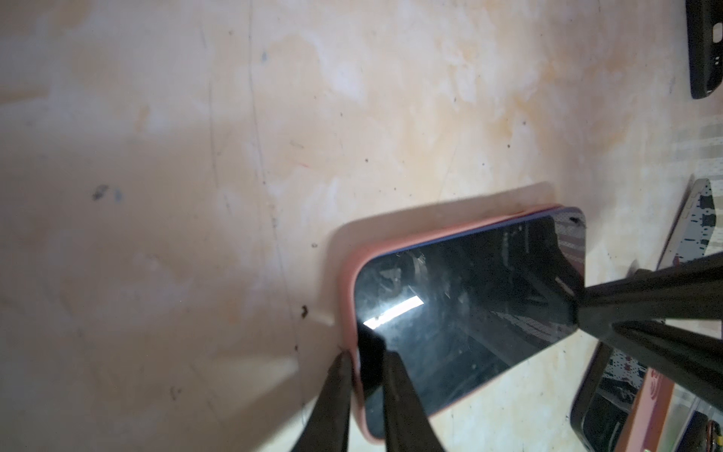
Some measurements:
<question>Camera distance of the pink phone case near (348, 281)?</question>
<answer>About 8.7cm from the camera.</answer>
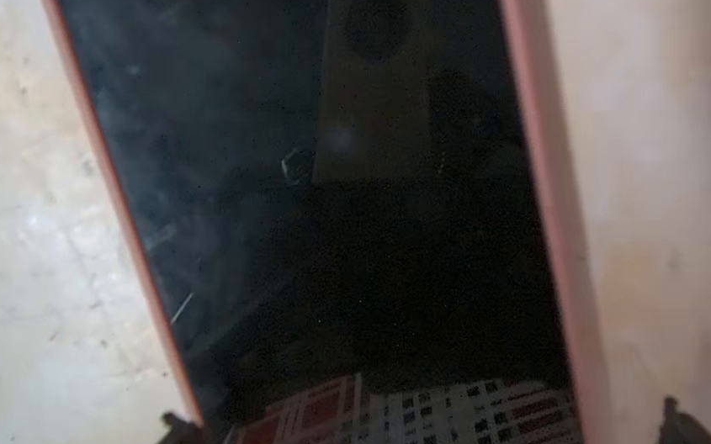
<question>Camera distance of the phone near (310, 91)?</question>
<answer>About 10.0cm from the camera.</answer>
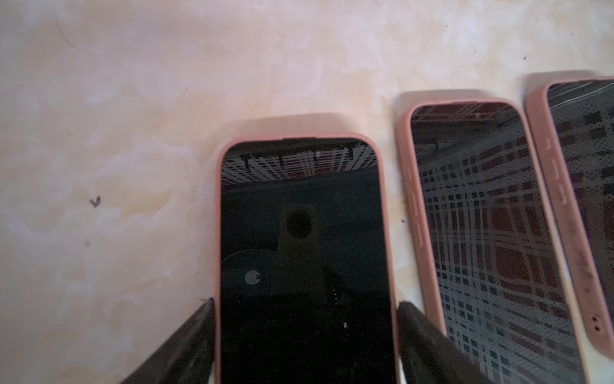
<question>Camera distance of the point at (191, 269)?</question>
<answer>About 10.1cm from the camera.</answer>
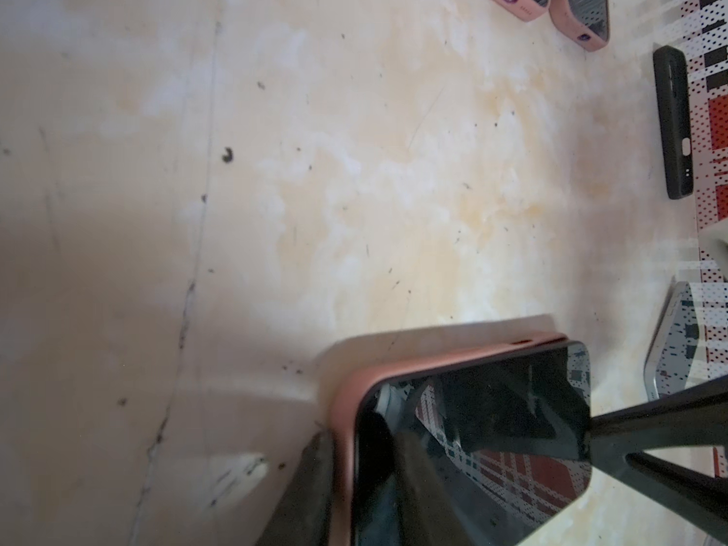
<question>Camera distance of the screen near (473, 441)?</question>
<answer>About 11.8cm from the camera.</answer>
